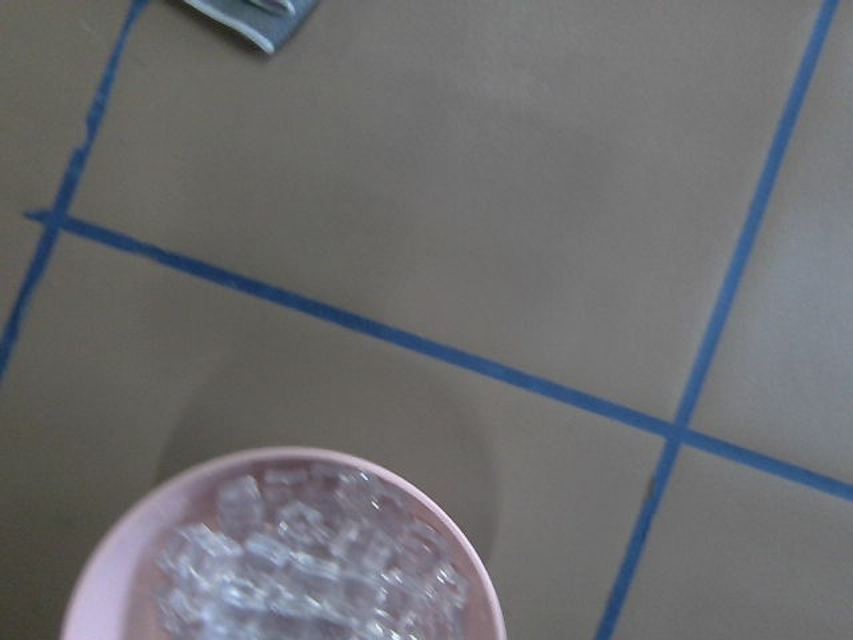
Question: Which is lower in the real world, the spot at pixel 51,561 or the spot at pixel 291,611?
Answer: the spot at pixel 51,561

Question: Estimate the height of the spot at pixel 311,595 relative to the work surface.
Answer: 2 inches

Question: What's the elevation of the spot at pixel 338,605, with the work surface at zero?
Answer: 2 inches

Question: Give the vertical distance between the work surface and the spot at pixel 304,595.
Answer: 2 inches

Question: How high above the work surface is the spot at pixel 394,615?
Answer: 2 inches

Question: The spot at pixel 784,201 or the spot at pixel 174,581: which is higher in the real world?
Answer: the spot at pixel 174,581

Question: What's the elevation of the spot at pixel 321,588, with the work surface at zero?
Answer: 2 inches

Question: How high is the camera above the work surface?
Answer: 15 inches

